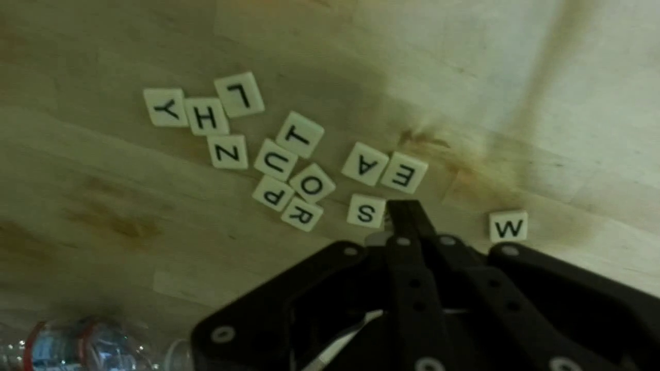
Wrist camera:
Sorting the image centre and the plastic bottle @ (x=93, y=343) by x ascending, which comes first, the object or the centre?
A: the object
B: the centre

A

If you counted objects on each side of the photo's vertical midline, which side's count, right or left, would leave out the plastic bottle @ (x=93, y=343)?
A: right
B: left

A

